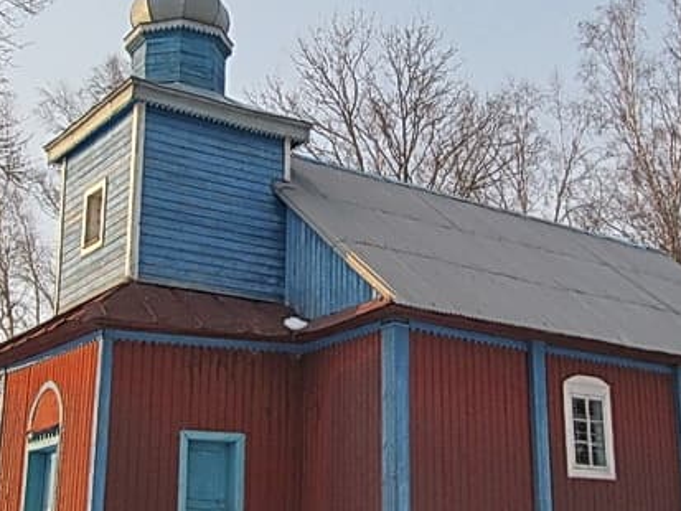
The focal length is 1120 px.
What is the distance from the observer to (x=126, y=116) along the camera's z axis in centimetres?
1439

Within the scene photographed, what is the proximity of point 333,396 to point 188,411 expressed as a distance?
168 centimetres

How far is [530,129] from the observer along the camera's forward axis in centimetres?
3016

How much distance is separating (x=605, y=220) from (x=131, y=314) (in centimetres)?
1848

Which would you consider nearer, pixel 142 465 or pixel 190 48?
pixel 142 465

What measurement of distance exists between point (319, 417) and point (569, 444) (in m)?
3.15

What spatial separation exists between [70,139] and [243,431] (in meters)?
5.20

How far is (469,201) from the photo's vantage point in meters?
19.0

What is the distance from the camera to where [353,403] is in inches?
503

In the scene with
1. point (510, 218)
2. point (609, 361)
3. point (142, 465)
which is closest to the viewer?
point (142, 465)

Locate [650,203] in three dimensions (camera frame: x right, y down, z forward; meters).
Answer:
(7.64, -1.28, 27.27)

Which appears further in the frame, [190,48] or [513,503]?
[190,48]

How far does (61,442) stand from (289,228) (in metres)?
3.96

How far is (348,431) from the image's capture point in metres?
12.8

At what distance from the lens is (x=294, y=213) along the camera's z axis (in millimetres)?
14579

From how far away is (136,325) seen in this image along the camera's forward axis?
40.5 feet

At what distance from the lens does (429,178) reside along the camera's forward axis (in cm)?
2846

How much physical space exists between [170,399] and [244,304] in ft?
5.86

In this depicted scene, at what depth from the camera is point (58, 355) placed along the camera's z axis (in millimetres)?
13599

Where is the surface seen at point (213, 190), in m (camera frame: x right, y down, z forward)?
(-1.63, -0.84, 14.42)

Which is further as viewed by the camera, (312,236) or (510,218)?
(510,218)

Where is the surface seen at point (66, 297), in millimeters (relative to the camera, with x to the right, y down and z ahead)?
(-3702, 566, 15309)

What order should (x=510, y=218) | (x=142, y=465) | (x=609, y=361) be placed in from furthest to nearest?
(x=510, y=218) → (x=609, y=361) → (x=142, y=465)
